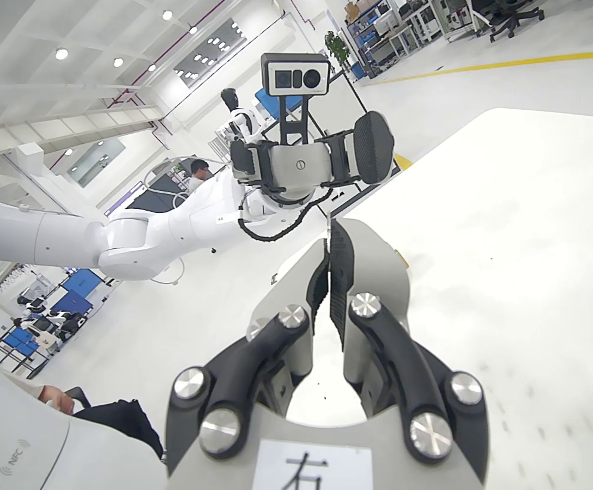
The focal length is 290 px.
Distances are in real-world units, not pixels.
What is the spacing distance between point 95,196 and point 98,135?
50.34 inches

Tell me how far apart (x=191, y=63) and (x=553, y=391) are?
25.188 ft

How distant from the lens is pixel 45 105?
4.975 m

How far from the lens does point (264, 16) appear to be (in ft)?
19.553

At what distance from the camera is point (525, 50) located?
2.456 metres

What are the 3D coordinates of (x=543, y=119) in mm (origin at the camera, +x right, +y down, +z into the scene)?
(408, -207, 418)

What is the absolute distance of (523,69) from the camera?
2.199 metres

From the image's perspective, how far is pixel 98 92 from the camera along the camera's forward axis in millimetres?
5696

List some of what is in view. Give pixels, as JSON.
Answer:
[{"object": "thin silver key", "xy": [327, 231]}]

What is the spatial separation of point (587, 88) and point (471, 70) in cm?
189.0

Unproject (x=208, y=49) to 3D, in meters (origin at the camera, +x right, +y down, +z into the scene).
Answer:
(-1.954, -4.347, 6.089)

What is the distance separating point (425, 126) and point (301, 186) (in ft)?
9.705

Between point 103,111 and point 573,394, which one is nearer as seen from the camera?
point 573,394

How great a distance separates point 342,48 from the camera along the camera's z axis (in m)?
5.489

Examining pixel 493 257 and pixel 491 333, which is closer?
pixel 491 333

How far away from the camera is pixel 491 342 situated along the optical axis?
25.3cm

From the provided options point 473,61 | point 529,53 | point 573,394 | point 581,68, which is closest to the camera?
point 573,394

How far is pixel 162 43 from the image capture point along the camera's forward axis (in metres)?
5.954
